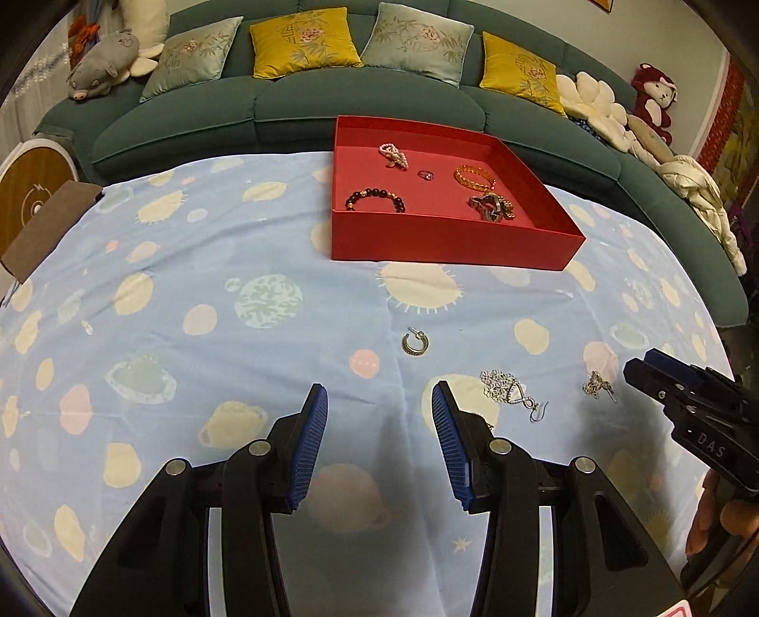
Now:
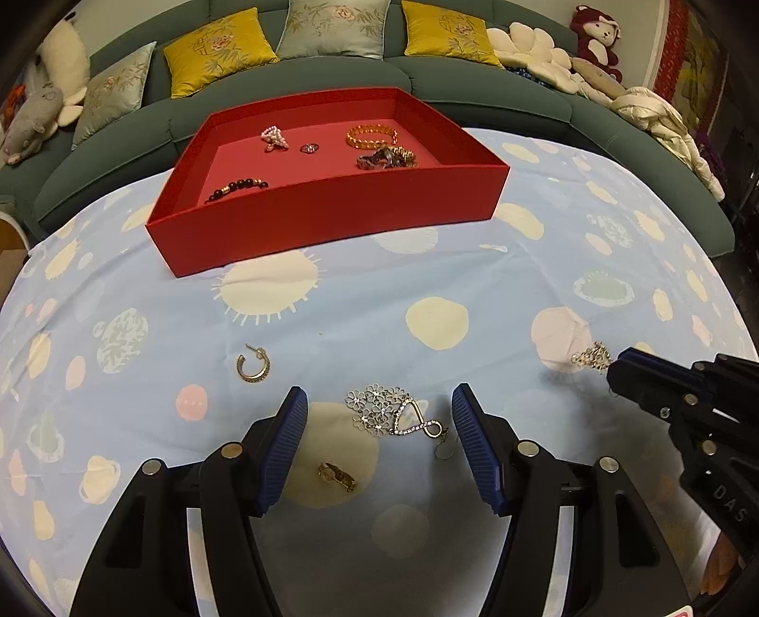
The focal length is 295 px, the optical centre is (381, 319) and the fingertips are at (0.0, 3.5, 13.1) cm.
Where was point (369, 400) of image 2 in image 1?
[494, 379]
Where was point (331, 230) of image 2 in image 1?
[460, 256]
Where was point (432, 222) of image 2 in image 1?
[526, 266]
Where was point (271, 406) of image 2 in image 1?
[430, 373]
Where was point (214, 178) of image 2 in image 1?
[344, 178]
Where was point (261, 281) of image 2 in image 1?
[416, 281]
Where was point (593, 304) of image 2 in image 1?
[621, 344]
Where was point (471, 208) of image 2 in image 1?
[553, 262]
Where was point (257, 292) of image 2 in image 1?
[415, 289]
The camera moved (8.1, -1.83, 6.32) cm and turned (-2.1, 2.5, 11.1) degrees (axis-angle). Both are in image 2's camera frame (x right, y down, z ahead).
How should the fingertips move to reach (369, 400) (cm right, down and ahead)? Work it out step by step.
Match in image 1: (494, 379)
Lens distortion: too large to triangulate
Depth ≈ 13.1 cm
Right of the camera = (x - centre x) × depth / focal length = (369 - 381) × 13.1 / 295 = -0.5 cm
Down from the camera = (y - centre y) × depth / focal length = (400 - 319) × 13.1 / 295 = 3.6 cm
Offset = (right, down, depth) - fingertips = (-0.5, 3.6, 13.1) - (0.0, 3.5, 13.1) = (-0.5, 0.1, 0.0) cm
Would the fingertips close on that exact spot? yes
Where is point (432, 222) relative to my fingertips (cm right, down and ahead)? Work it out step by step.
Match in image 1: (526, 266)
Lens distortion: too large to triangulate
Depth ≈ 19.8 cm
Right of the camera ≈ 3.6 cm
Down from the camera ≈ -6.8 cm
Offset = (right, down, depth) - fingertips = (3.6, -6.8, 19.8) - (0.0, 3.5, 13.1) = (3.6, -10.3, 6.7) cm
Would the fingertips close on that exact spot? no
